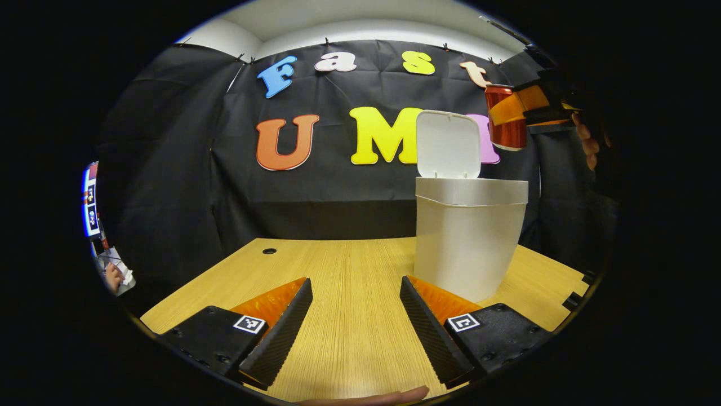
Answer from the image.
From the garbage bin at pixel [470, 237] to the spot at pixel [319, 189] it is 568 millimeters.
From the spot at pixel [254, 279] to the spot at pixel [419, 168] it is 505 millimeters.
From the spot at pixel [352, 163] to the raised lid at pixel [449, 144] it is 396 millimeters.
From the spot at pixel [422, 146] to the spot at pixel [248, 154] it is 696 millimeters.
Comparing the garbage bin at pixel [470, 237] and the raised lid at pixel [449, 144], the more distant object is the raised lid.
